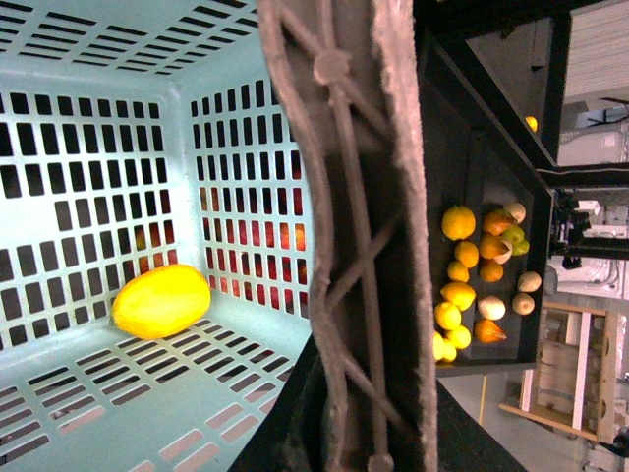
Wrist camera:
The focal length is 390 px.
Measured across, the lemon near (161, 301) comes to 0.06 meters.
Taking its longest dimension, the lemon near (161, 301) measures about 0.08 meters.
